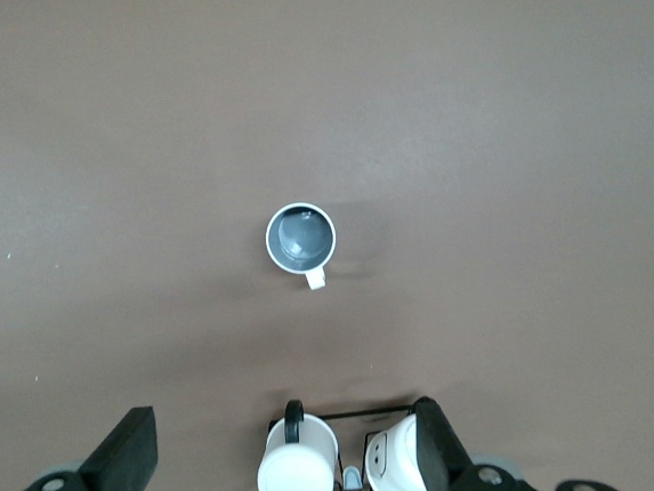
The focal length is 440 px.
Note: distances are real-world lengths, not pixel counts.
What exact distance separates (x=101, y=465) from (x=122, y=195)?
0.56 metres

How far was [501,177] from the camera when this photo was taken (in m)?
0.60

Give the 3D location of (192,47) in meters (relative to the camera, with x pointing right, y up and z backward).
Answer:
(-0.180, 0.264, -0.584)

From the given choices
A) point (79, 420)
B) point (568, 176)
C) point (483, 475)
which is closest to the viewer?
point (483, 475)

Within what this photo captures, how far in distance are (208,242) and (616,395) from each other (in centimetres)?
61.1

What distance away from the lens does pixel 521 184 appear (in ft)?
1.96

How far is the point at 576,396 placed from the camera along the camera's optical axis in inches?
24.51

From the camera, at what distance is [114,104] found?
1.946ft

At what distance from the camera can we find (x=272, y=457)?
1.596ft

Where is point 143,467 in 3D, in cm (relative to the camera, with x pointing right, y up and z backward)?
(-5.8, -7.0, -13.6)

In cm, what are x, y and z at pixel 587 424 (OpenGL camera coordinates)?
(36.9, -25.3, -62.6)

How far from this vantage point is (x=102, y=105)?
1.946 ft

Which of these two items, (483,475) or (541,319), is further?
(541,319)

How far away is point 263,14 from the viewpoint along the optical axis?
57.9 cm

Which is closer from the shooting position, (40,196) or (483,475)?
(483,475)

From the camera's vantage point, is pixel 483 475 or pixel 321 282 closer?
pixel 483 475

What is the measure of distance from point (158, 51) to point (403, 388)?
572 mm

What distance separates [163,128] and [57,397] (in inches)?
16.73

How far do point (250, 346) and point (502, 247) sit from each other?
1.231 feet

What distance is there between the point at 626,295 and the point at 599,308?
0.04 metres

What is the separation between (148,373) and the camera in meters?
0.63

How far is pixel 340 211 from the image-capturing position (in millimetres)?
604

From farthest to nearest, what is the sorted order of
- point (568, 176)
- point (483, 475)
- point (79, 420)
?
point (79, 420), point (568, 176), point (483, 475)
